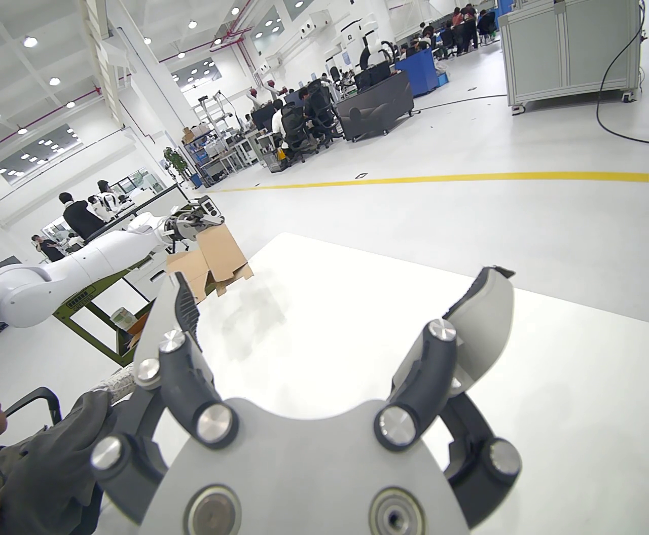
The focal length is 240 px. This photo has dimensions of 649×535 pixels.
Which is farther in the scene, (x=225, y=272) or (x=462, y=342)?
(x=225, y=272)

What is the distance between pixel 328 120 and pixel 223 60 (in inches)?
131.00

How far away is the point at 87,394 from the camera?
1.836 feet

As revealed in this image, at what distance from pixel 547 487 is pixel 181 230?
75.6 cm

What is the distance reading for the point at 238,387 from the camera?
1.431 ft

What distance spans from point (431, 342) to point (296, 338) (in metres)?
0.42

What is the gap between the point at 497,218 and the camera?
1313 millimetres

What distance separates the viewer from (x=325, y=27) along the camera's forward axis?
4.48 m

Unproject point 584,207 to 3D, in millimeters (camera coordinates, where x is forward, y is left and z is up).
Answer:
(1120, -1319, 221)

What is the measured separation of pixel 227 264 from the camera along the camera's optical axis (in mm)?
512

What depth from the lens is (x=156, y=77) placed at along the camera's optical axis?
10.588 feet

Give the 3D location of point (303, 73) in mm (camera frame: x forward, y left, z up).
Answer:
(5036, 409, 3813)

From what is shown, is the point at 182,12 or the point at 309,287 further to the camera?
the point at 182,12

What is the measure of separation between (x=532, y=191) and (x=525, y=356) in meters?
1.52

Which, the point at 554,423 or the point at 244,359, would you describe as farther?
the point at 244,359

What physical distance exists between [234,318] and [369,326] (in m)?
0.34

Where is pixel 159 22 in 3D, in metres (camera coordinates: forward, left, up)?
(3.471, 2.567, 3.615)

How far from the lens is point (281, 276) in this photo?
2.134 ft

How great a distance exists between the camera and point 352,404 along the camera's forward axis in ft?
1.09

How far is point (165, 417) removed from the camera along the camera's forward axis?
445 mm

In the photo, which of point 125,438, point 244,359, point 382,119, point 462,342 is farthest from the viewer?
point 382,119

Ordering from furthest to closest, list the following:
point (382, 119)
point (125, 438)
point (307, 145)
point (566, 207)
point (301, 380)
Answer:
point (307, 145), point (382, 119), point (566, 207), point (301, 380), point (125, 438)

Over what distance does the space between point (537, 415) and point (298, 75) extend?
6313mm
